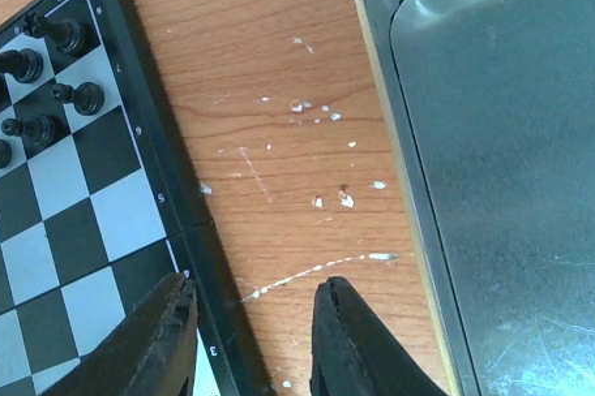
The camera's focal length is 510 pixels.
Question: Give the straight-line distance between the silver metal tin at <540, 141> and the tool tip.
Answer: 12.1 cm

